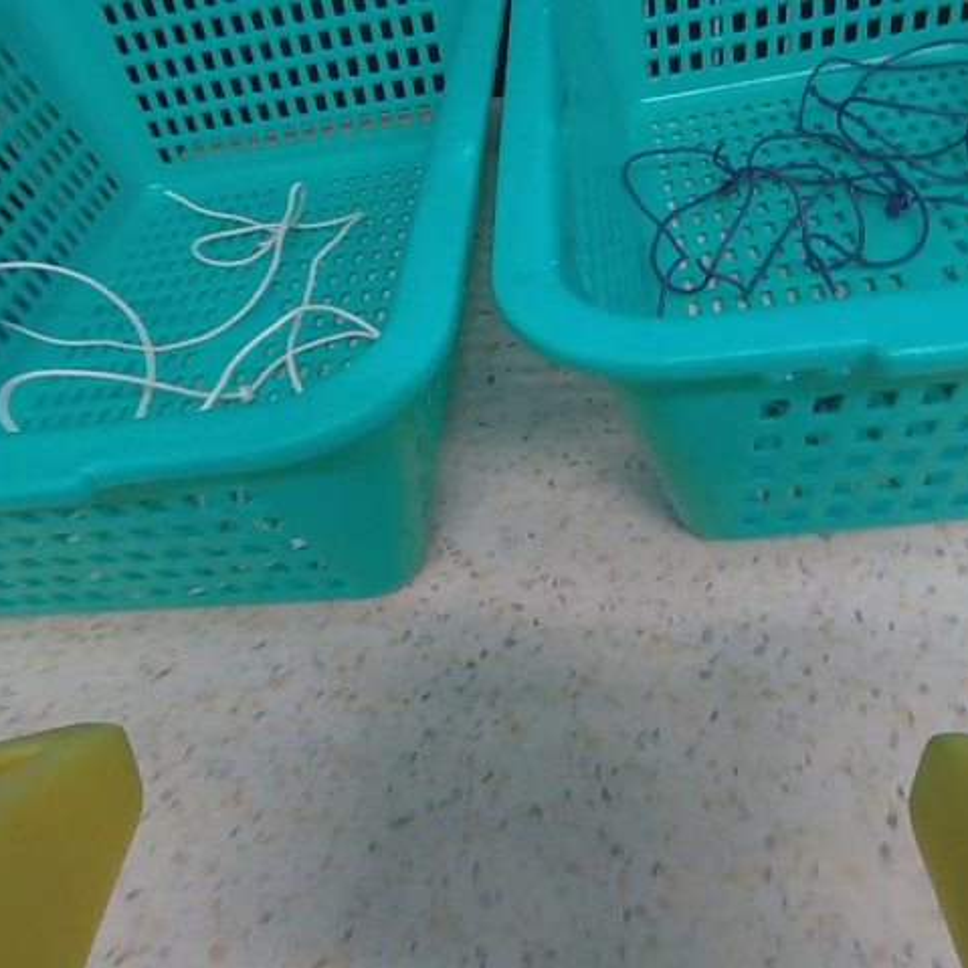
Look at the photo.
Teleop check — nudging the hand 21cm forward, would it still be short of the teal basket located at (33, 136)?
Yep

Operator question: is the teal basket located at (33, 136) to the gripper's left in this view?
Yep

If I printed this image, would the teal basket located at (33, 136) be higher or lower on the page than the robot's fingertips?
Higher

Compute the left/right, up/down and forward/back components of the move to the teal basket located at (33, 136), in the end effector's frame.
Left 23.7cm / up 5.2cm / forward 33.7cm

